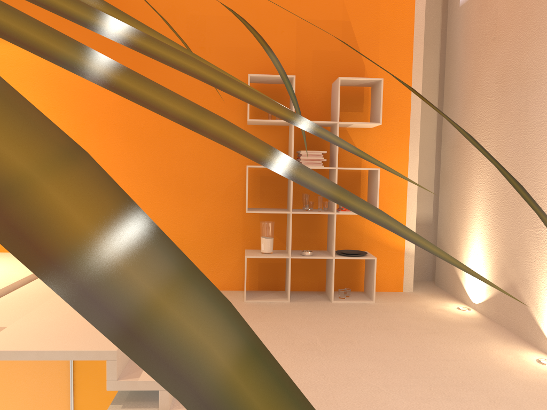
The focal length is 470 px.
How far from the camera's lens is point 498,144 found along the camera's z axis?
3.80 m

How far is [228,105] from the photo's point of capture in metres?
4.48

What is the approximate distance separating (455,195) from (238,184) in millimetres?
2093

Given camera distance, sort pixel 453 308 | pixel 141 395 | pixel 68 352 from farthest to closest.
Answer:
pixel 453 308, pixel 141 395, pixel 68 352

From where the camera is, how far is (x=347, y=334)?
11.3 ft

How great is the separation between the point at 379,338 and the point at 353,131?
2034mm

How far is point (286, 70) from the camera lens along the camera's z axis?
4.48 meters

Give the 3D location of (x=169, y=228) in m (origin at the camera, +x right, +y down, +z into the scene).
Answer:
(-1.00, 0.23, 4.53)

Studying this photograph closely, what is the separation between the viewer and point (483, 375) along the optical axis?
2.79 m

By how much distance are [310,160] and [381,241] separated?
1148mm

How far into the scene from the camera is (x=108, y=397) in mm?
4624

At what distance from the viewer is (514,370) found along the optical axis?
2.87m

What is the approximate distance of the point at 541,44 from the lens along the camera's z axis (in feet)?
10.7

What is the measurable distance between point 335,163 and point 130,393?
2.54 metres

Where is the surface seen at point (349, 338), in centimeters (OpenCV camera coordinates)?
(54, 95, 336)

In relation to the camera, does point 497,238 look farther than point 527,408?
Yes

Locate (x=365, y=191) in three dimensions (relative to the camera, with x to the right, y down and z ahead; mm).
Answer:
(891, -127, 4608)

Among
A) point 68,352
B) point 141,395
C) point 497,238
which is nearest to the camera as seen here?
point 68,352

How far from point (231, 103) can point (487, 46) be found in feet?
7.51

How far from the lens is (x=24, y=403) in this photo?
3619 mm

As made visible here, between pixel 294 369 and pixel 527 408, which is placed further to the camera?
pixel 294 369

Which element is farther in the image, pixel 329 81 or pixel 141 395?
pixel 329 81

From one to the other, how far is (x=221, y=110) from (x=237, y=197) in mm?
837
